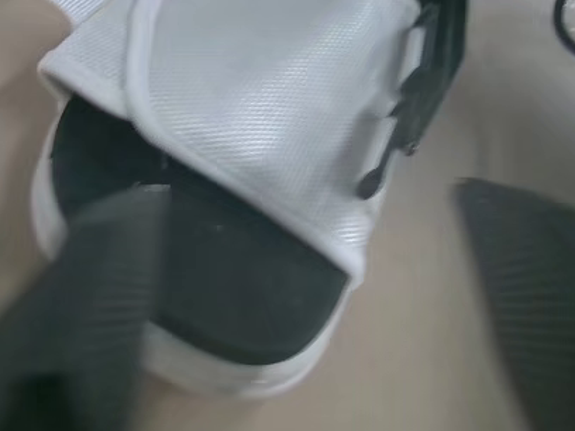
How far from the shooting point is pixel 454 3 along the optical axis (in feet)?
0.708

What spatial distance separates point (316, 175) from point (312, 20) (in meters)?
0.060

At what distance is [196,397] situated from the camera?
0.456ft

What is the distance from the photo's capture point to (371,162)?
17.6cm

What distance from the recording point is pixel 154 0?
0.175m

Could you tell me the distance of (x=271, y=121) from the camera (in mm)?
165

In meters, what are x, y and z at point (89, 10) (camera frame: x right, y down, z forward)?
(-0.067, -0.070, 0.182)

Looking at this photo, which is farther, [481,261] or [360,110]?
[360,110]

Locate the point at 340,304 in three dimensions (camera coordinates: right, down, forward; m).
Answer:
(0.015, 0.026, 0.167)

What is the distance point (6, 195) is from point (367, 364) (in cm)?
11.4

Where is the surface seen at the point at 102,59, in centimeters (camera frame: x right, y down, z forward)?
(-5.6, -4.7, 16.2)

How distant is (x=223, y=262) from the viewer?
0.148 metres

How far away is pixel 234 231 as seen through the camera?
15.3cm

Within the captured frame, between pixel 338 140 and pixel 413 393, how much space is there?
78 millimetres

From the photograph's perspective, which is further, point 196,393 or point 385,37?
point 385,37

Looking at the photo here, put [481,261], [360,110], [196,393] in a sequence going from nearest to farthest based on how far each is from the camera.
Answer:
[481,261] < [196,393] < [360,110]

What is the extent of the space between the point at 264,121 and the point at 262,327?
0.060 meters

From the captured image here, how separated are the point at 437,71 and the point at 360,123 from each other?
0.042 m

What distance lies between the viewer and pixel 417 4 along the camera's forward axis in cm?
21.1

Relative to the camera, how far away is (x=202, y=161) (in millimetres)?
153

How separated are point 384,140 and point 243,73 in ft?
0.166

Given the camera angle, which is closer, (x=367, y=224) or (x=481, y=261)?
(x=481, y=261)

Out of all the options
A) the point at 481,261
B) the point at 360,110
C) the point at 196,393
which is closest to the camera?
the point at 481,261
